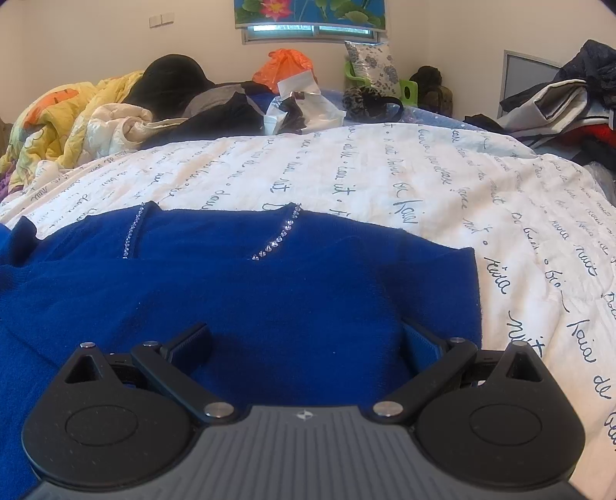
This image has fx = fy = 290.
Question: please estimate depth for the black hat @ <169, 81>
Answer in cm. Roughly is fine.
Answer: 69 cm

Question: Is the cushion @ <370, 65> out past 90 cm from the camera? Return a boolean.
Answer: true

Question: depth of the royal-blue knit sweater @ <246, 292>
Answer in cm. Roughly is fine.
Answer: 15 cm

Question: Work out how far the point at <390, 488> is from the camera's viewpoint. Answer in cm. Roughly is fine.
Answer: 4 cm

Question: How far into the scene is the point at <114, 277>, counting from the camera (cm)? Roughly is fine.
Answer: 19 cm

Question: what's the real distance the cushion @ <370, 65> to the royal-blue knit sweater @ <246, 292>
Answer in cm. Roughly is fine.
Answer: 232 cm

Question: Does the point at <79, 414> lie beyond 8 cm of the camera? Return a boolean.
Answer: false

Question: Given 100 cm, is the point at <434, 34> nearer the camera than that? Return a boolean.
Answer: false

